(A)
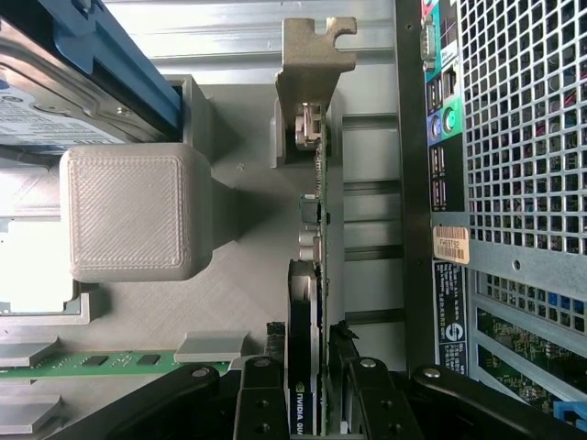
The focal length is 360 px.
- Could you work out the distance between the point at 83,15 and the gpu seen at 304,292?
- It's about 110 millimetres.
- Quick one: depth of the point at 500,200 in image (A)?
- Depth: 141 millimetres.
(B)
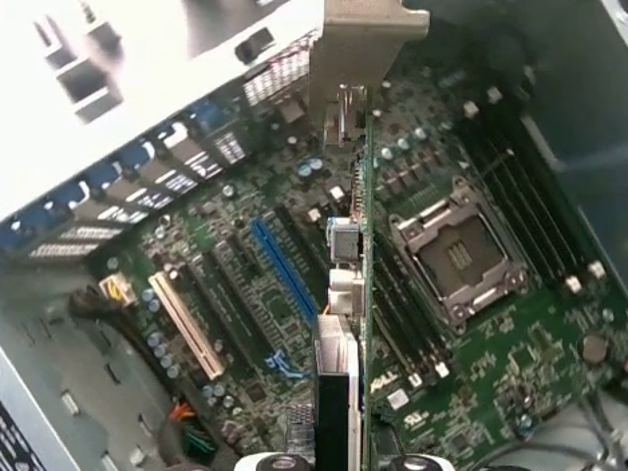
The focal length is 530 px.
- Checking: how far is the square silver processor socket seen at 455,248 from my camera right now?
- Roughly 391 millimetres.
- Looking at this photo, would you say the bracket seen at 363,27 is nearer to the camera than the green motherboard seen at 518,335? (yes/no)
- yes
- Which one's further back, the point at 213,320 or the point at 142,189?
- The point at 213,320 is the more distant one.
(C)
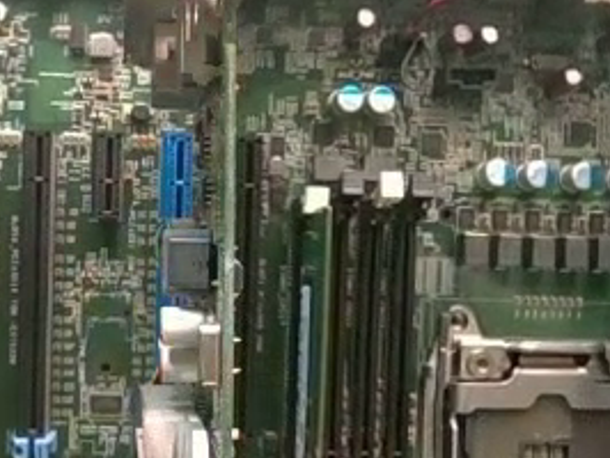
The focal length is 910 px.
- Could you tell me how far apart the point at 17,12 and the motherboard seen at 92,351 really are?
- About 104 millimetres apart.
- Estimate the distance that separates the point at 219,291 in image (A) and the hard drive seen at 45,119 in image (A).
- roughly 124 millimetres
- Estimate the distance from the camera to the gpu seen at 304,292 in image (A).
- Somewhere near 141 millimetres.
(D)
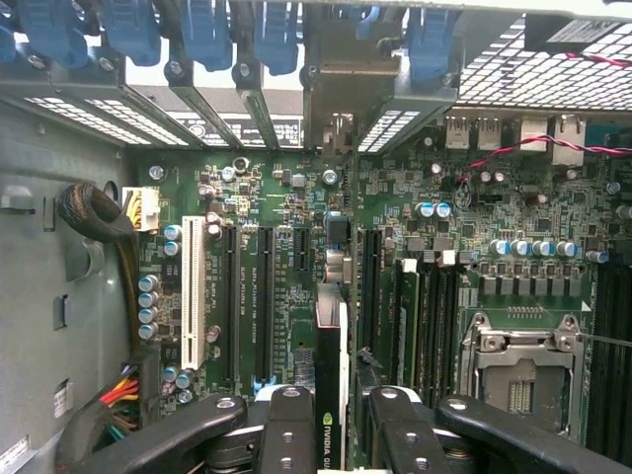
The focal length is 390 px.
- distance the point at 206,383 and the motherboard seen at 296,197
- Estimated: 122 millimetres.
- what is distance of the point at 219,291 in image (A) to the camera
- Maybe 214 millimetres.
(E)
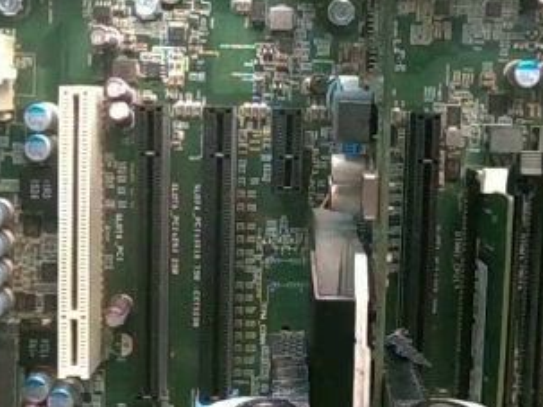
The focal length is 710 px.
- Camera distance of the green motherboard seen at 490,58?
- Around 211 millimetres.
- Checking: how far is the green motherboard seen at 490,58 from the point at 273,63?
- Close to 67 millimetres.
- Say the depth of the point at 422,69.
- The depth is 212 millimetres.
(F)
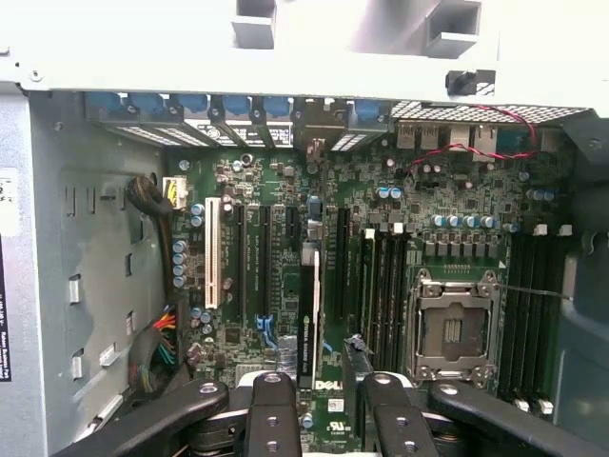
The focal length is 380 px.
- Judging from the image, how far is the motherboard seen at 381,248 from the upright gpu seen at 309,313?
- I get 105 millimetres.
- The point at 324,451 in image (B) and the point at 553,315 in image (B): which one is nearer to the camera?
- The point at 324,451 in image (B) is closer to the camera.
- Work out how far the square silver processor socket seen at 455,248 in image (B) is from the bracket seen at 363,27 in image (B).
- Roughly 297 millimetres.
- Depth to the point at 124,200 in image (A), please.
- The depth is 73 millimetres.
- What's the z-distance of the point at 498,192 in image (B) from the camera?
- Close to 393 millimetres.
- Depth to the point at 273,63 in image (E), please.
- Close to 213 millimetres.
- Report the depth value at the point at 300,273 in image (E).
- Close to 222 millimetres.
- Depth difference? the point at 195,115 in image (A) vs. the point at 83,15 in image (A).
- My estimate is 92 millimetres.
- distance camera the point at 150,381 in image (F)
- Depth: 242 millimetres.
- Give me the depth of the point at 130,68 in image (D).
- The point at 130,68 in image (D) sits about 115 millimetres away.
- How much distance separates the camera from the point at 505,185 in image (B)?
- It's roughly 393 millimetres from the lens.
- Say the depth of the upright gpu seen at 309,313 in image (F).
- That's 217 millimetres.
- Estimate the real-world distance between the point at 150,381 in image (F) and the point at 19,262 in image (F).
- Roughly 124 millimetres in a straight line.
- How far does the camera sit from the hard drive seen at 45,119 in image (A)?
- The camera is 132 millimetres from the hard drive seen at 45,119 in image (A).
